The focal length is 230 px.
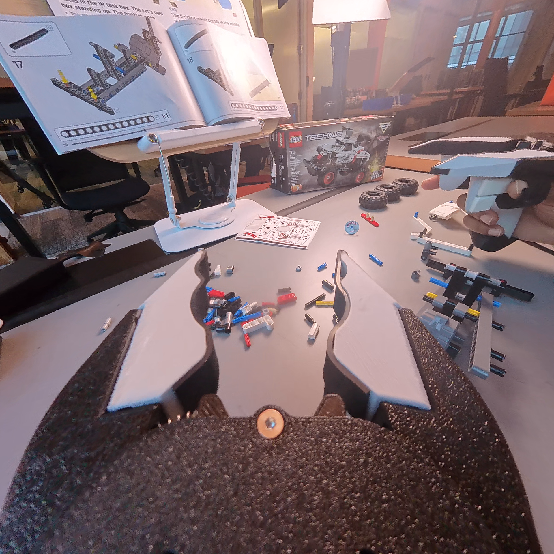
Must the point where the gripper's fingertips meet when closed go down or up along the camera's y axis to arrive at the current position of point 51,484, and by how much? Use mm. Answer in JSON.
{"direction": "down", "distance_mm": 56}

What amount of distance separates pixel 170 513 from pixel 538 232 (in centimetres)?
39.8

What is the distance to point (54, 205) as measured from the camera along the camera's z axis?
2880mm

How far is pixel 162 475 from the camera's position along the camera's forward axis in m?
0.04

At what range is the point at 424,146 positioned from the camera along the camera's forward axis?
280mm

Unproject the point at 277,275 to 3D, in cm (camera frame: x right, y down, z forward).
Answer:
(0.1, -0.2, 32.2)

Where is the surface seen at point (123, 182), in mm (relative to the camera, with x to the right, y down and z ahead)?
(-1128, -695, 1710)

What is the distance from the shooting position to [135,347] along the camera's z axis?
7.4cm

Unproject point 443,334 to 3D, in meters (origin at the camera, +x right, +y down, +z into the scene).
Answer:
(0.123, 0.042, 0.171)

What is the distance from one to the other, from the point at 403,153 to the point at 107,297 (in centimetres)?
82.6

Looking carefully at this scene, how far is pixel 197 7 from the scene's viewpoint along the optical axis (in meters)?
0.34

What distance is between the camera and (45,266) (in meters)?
0.33

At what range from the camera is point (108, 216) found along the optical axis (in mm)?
2427

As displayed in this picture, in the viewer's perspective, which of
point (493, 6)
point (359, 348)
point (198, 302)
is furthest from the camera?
point (493, 6)

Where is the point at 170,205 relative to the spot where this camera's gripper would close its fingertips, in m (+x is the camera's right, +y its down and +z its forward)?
(-0.189, -0.112, 0.261)

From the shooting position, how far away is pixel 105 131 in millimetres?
278

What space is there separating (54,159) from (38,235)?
1109 mm

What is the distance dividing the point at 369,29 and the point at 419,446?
4.00 m

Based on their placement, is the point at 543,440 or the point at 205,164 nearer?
the point at 543,440

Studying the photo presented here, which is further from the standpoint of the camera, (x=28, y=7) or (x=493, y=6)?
(x=493, y=6)

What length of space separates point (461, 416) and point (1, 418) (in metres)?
0.31

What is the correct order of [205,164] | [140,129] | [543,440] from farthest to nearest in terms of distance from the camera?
[205,164]
[140,129]
[543,440]

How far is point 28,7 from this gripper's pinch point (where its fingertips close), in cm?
37.9

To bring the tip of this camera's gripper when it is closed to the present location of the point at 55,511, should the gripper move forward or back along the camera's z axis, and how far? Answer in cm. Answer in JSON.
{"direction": "back", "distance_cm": 11.0}

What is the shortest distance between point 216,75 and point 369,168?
40.9cm

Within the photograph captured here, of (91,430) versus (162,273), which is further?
(162,273)

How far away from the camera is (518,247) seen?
1.094 ft
